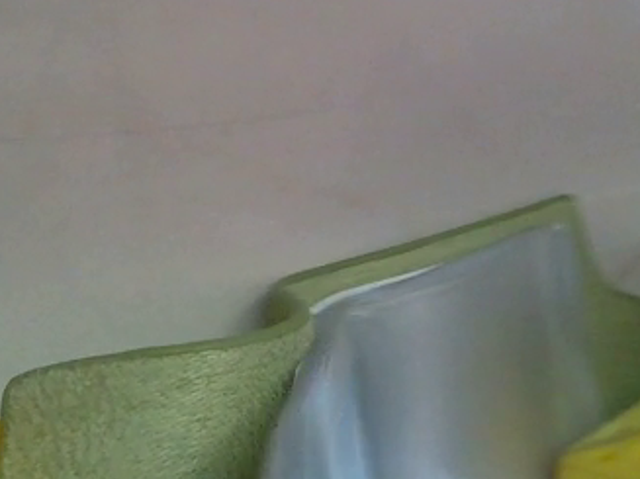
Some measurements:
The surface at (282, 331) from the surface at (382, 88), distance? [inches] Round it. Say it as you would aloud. two inches
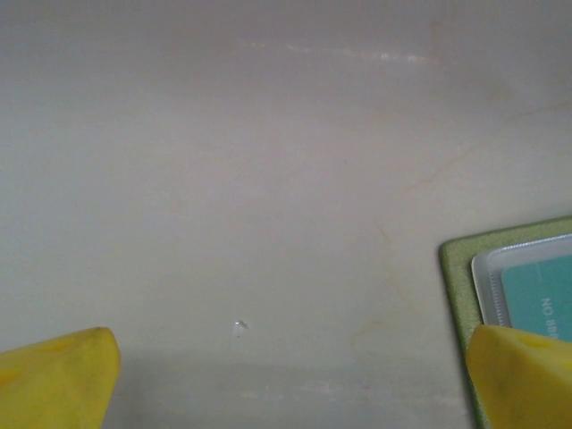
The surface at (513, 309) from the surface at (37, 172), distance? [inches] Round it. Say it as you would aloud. seven inches
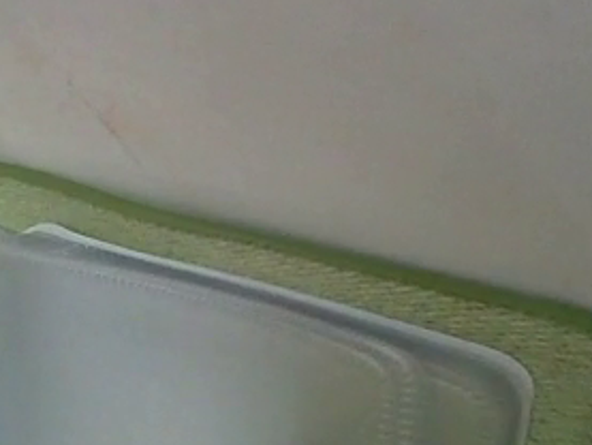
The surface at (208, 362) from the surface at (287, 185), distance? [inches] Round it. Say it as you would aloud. one inch
